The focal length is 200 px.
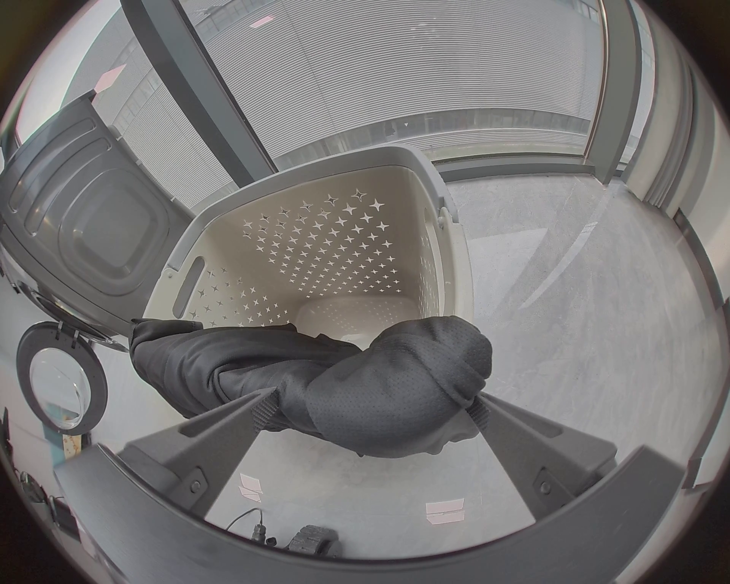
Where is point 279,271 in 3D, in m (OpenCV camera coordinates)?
(-0.194, -0.046, 0.419)

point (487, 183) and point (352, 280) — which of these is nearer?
point (352, 280)

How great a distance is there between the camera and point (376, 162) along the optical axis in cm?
21.3

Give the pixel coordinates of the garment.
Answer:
(365, 381)

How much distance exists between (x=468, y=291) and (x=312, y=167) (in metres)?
0.25

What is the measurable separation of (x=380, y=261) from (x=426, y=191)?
217 mm

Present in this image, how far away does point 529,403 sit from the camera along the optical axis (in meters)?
0.30

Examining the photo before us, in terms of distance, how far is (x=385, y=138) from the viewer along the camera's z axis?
591 millimetres

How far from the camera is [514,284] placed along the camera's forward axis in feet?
1.40

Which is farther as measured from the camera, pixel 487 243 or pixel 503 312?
pixel 487 243

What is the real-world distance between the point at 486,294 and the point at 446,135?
601 mm

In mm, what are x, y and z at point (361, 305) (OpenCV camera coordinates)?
(-13, 33, 492)

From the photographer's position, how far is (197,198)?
0.67m

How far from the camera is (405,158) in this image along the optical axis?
18.9cm

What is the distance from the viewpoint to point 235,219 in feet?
0.96

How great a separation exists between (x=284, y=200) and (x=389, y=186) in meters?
0.16

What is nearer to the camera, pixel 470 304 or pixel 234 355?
pixel 470 304

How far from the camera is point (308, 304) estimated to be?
0.52 metres
